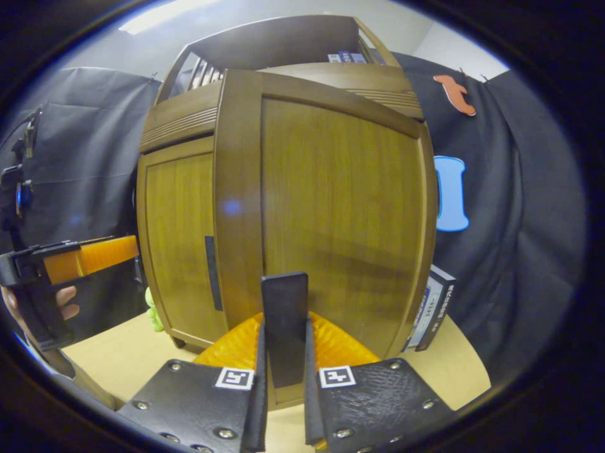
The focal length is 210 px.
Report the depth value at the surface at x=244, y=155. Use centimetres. 15 cm.
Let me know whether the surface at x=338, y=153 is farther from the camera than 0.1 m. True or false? True.
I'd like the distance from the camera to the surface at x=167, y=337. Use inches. 13 in.
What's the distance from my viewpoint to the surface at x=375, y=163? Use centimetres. 18 cm.
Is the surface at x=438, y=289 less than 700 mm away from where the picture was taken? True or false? True.
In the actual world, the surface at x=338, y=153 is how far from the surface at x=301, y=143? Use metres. 0.04 m.
